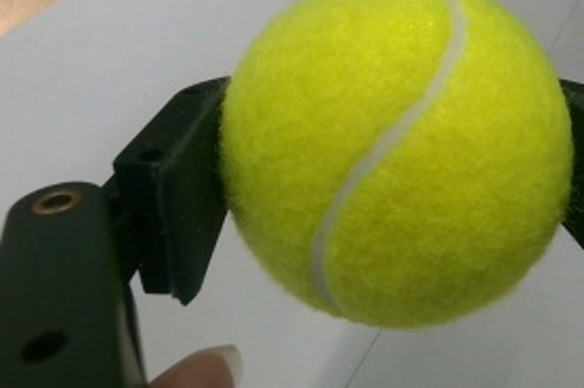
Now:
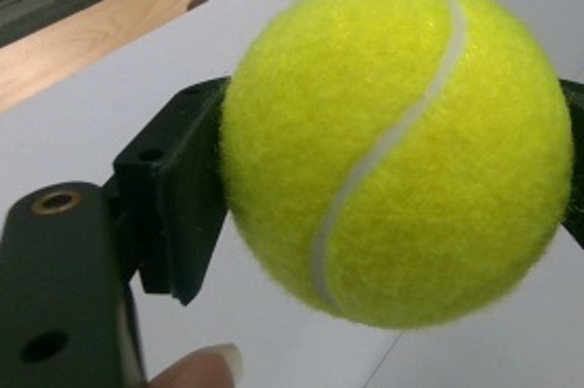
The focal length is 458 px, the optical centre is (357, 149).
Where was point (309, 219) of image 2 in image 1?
moved
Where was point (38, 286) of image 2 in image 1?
on the gripper
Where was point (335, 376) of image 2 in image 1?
out of view
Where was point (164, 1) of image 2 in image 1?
out of view
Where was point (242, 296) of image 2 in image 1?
[179, 327]
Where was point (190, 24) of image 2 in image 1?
out of view
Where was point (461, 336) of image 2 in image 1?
[436, 354]
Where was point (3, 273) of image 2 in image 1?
on the gripper
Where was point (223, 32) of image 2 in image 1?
out of view
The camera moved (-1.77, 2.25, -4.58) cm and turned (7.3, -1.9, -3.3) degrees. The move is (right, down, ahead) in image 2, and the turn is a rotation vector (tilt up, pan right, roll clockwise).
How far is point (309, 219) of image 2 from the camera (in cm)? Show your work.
In image 1: it moved, so can't triangulate
Depth by eye ≈ 7.9 cm
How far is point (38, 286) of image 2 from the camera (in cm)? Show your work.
In image 1: it moves with the camera, so can't triangulate
Depth by eye ≈ 5.7 cm
